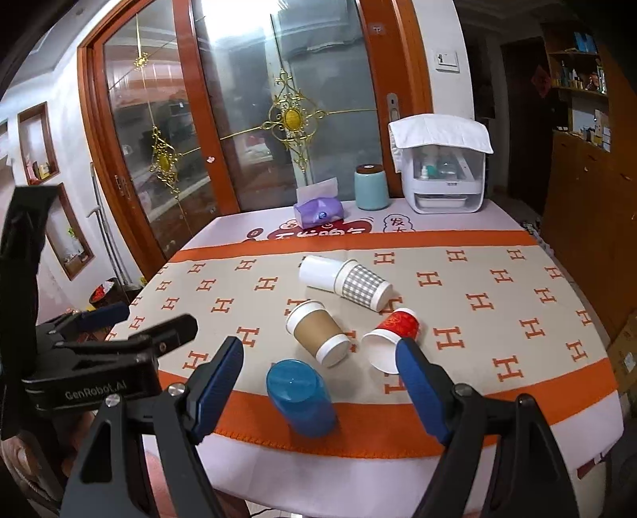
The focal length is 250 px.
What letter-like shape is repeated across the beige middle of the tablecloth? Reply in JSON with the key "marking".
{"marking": "H"}
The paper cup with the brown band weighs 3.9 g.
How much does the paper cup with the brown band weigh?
The paper cup with the brown band weighs 3.9 g.
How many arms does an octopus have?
An octopus has eight arms.
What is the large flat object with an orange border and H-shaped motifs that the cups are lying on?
It is a table covered with a patterned tablecloth.
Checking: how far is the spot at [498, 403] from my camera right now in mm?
67
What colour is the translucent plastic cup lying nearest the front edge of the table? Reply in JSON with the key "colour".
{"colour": "blue"}
